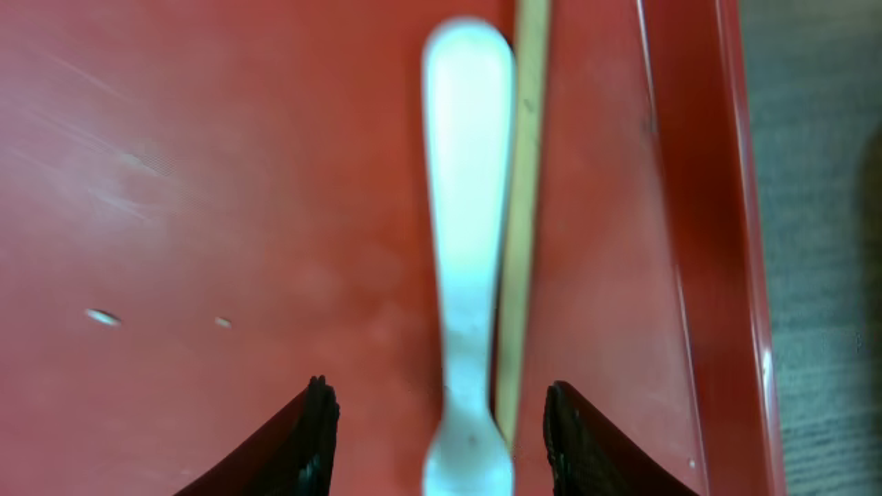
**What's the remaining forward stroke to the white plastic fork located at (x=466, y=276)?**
3.3 cm

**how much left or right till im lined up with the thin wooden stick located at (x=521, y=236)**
2.2 cm to the right

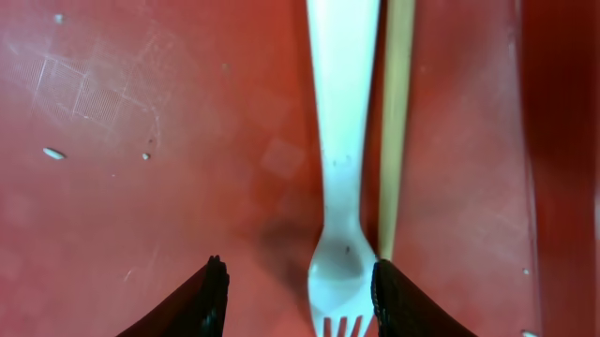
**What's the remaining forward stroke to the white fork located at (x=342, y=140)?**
1.9 cm

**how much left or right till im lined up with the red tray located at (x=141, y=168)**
5.5 cm to the left

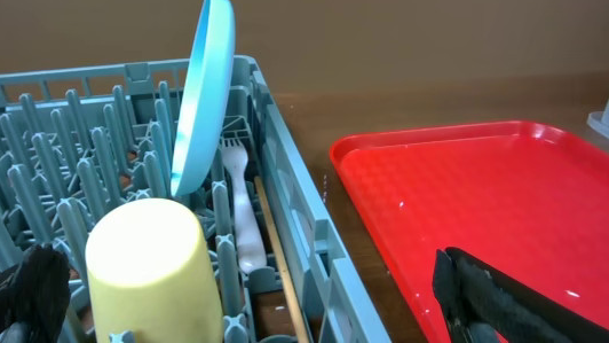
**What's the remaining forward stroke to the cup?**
5.5 cm

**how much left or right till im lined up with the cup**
4.4 cm to the left

